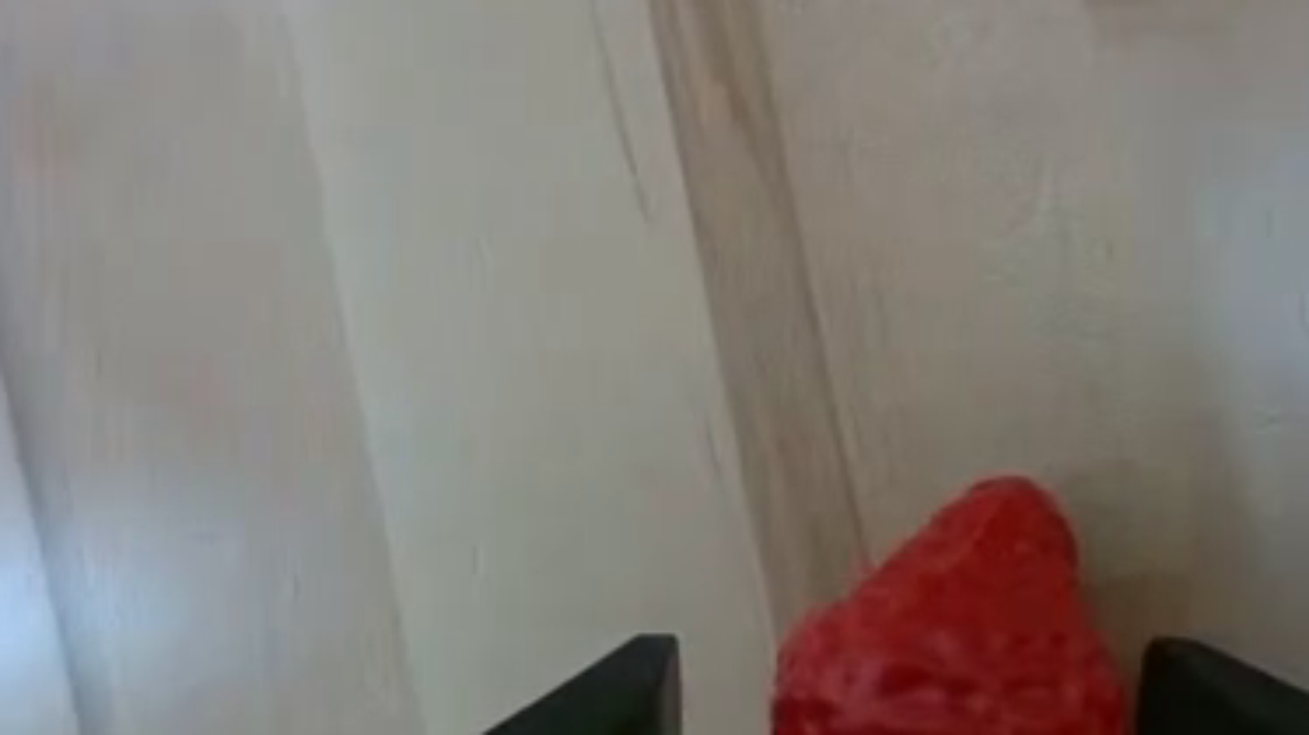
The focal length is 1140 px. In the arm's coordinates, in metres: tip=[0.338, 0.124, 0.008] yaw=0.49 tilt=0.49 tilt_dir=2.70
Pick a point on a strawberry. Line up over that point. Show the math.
Strawberry: at (953, 687)
Spot straight below the gripper: (919, 684)
Error right in the image ≈ 0.007 m
Error up in the image ≈ 0.002 m
Image right, in the arm's axes = (cos(yaw), sin(yaw)) = (cos(0.49), sin(0.49)) = (0.882, 0.471)
Image up, in the arm's axes = (-sin(yaw), cos(yaw)) = (-0.471, 0.882)
Move = error right × image right + error up × image up = 0.007 × (0.882, 0.471) + 0.002 × (-0.471, 0.882) = (0.005, 0.005) m
Goal = tip + move = (0.338, 0.124) + (0.005, 0.005) = (0.343, 0.129) m
Distance to move = √(0.005² + 0.005²) = 0.007 m
Lined up already (within 0.02 m)? 0.007 < 0.02, so yes
